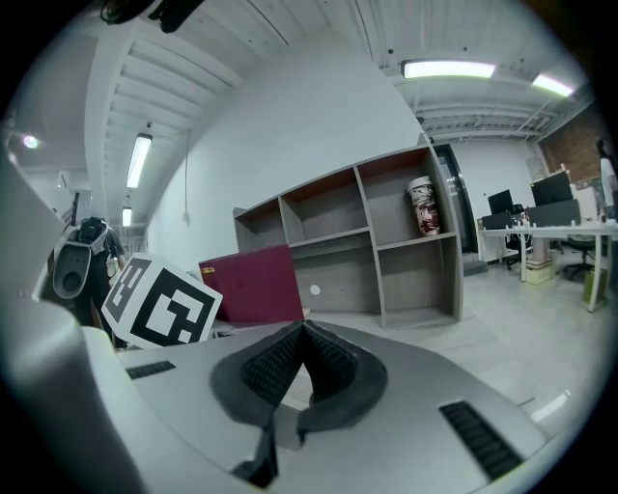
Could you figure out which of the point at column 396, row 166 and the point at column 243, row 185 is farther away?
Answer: point at column 243, row 185
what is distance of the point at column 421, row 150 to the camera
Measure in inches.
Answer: 12.8
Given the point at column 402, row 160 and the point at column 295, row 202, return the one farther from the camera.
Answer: point at column 295, row 202
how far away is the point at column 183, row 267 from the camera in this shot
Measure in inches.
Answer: 53.7
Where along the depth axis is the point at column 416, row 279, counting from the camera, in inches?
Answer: 18.2
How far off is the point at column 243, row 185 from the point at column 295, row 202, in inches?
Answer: 17.0
